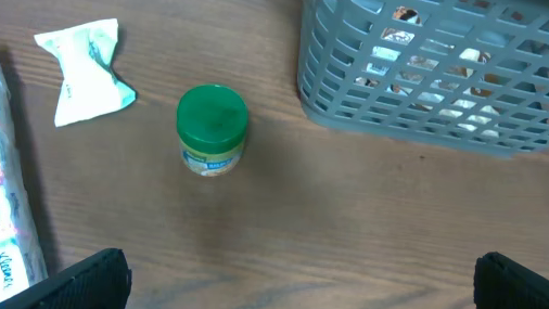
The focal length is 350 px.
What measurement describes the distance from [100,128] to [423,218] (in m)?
0.385

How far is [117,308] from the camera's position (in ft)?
0.316

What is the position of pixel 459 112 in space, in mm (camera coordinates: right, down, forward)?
(210, -48, 382)

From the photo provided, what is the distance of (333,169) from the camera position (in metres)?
0.423

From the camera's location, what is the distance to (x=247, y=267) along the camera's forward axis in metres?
0.359

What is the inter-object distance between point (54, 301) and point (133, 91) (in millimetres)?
385

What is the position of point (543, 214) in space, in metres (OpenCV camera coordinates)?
(0.363, 0.081, 0.446)

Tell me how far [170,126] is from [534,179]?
49.4cm

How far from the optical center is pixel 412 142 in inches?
18.09

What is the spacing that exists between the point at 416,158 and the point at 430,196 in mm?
53

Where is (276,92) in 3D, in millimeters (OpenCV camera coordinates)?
(3, -81, 458)

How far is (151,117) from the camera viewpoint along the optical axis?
41.3 cm

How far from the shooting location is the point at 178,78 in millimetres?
443

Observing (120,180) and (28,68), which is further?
(28,68)

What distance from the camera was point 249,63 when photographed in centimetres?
47.2

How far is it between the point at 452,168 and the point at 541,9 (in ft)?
0.866

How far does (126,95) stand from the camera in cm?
39.6

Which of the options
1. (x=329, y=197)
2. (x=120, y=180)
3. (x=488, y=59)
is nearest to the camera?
(x=488, y=59)

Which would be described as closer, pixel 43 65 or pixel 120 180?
pixel 120 180

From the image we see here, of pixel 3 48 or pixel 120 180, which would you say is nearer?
pixel 120 180

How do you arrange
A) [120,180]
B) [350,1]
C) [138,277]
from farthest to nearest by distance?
1. [120,180]
2. [138,277]
3. [350,1]

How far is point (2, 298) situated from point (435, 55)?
1.246 ft

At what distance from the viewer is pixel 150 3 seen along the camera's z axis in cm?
48.8
